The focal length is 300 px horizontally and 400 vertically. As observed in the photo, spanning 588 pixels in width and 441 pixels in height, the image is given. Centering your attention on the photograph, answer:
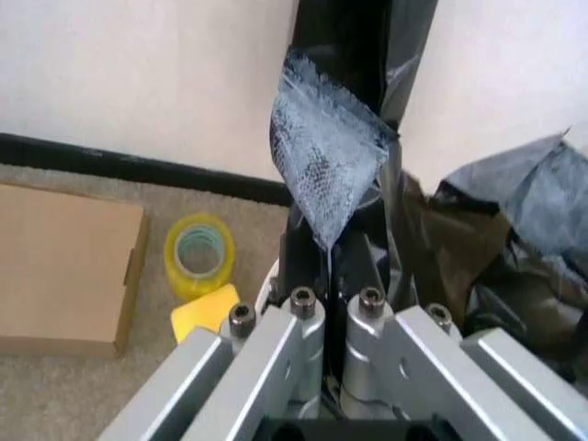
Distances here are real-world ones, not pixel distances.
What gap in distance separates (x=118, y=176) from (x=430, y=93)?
58.1 centimetres

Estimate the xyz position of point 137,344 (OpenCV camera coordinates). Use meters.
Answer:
(-0.243, 0.144, 0.461)

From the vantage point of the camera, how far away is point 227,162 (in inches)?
22.45

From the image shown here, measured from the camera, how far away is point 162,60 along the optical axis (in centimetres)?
43.9

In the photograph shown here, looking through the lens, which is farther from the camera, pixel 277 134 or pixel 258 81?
pixel 258 81

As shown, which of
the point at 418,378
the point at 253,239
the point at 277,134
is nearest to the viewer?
the point at 418,378

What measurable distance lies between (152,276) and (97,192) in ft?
0.553

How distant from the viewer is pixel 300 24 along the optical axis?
0.361 metres

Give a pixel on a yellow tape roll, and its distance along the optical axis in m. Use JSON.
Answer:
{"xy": [199, 253], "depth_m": 0.544}

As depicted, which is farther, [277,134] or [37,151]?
[37,151]

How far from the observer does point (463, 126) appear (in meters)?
0.537

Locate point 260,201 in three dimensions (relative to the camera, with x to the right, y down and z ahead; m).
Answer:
(-0.070, -0.032, 0.639)

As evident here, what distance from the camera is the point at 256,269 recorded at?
0.577 m

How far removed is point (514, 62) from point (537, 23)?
4.5cm

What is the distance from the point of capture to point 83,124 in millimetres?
499

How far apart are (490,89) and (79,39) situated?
63.2 centimetres

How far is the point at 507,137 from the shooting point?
1.832 feet

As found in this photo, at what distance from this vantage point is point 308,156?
0.102 meters
